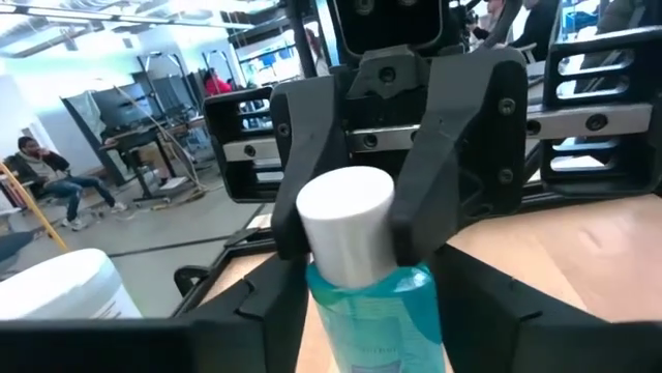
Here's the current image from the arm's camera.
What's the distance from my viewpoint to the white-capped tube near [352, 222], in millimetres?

70 millimetres

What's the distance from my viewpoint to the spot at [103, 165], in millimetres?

4433 millimetres

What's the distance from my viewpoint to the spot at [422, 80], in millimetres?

140 millimetres

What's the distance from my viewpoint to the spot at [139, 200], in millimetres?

4298 millimetres

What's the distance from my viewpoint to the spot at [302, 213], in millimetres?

76 millimetres

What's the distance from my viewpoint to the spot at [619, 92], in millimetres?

117 millimetres

